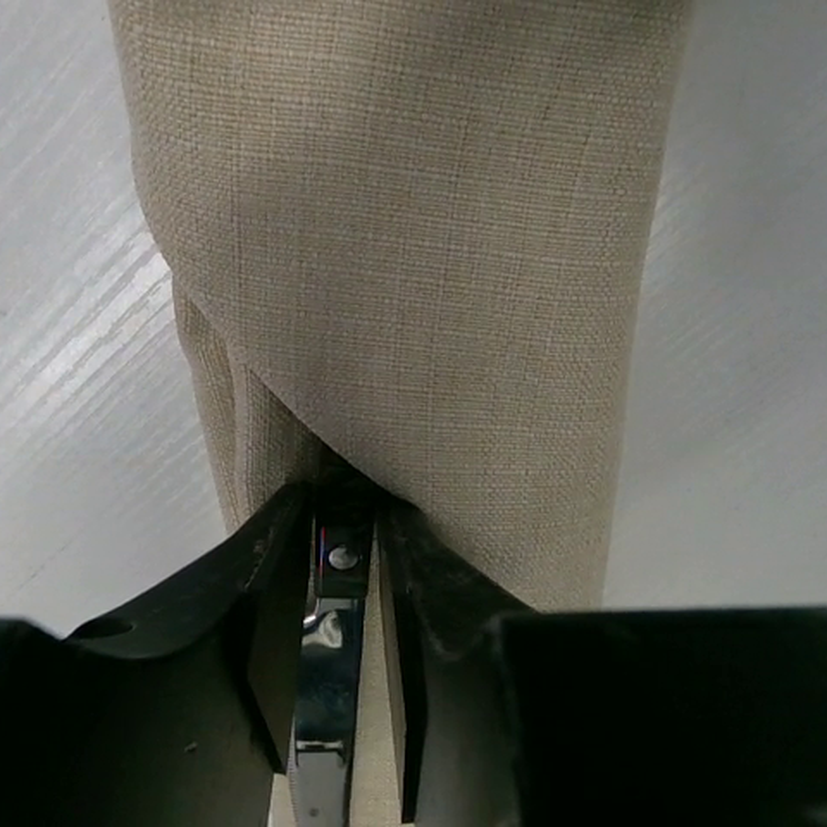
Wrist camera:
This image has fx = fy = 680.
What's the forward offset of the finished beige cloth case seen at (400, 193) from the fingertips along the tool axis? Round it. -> approximately 0.01m
